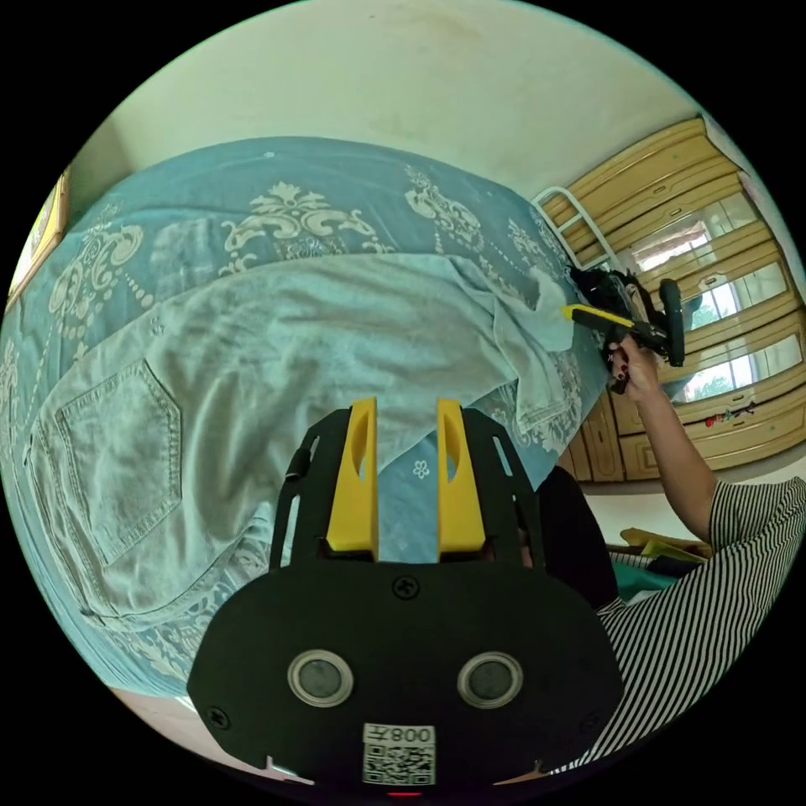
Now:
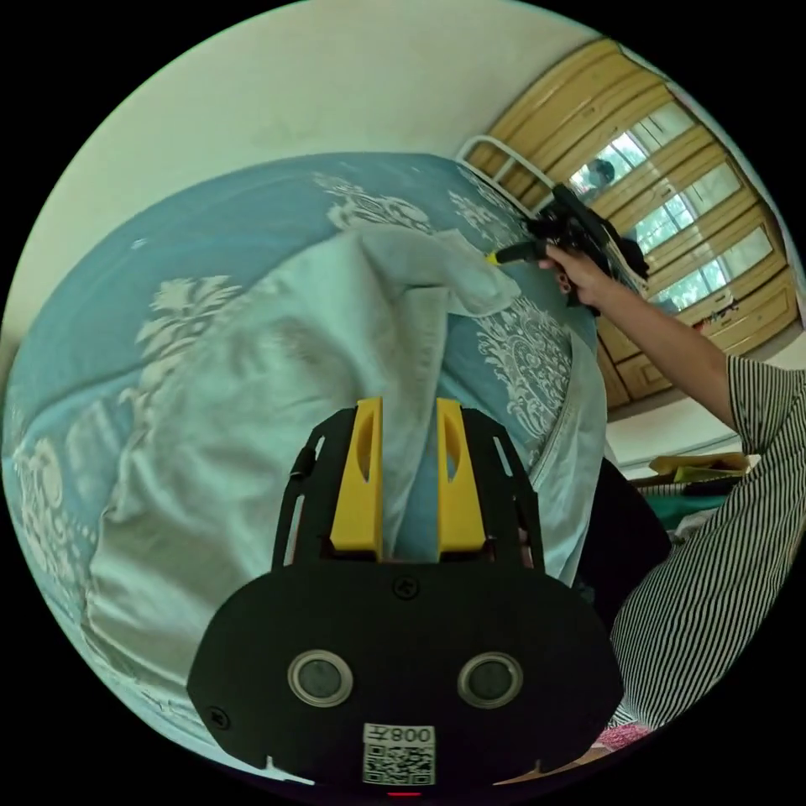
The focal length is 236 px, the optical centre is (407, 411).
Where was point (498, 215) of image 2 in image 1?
[546, 253]
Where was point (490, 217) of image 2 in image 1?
[538, 251]
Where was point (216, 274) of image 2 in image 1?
[318, 193]
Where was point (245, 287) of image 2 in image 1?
[334, 207]
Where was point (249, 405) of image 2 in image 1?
[305, 260]
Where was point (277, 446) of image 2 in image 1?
[310, 283]
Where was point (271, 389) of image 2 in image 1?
[323, 259]
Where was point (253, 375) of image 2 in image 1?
[316, 249]
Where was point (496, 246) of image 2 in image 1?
[531, 270]
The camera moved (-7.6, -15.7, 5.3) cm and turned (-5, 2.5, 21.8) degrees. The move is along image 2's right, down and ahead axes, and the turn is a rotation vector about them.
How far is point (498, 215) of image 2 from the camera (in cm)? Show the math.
Same point in image 1: (546, 253)
Lens distortion: too large to triangulate
Depth by eye ≈ 63.8 cm
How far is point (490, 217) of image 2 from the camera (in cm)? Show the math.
Same point in image 1: (538, 251)
Lens distortion: too large to triangulate
Depth by eye ≈ 59.5 cm
